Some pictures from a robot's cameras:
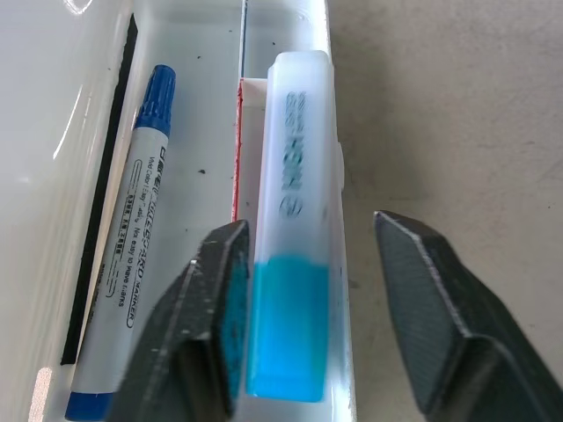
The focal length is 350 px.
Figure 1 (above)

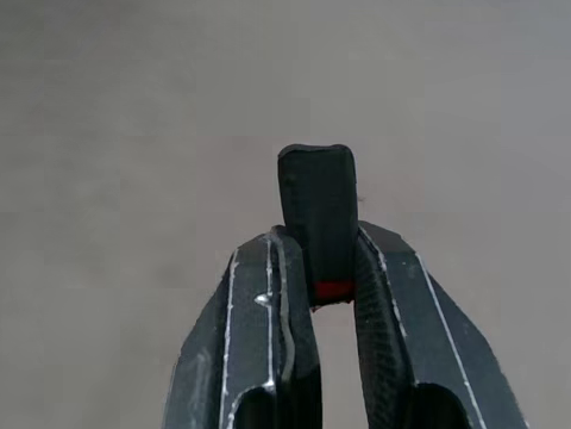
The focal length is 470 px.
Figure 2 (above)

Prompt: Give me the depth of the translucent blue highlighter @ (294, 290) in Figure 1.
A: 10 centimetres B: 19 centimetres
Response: A: 10 centimetres

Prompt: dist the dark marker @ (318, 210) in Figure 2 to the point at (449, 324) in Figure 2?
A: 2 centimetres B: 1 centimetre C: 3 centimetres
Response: C: 3 centimetres

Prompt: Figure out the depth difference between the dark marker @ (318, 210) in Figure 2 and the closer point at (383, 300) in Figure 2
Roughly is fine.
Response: 2 centimetres

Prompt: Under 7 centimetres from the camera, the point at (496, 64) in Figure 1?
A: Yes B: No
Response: B: No

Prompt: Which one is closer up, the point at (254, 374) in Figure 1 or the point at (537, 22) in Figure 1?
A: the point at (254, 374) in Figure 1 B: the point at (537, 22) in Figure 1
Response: A: the point at (254, 374) in Figure 1

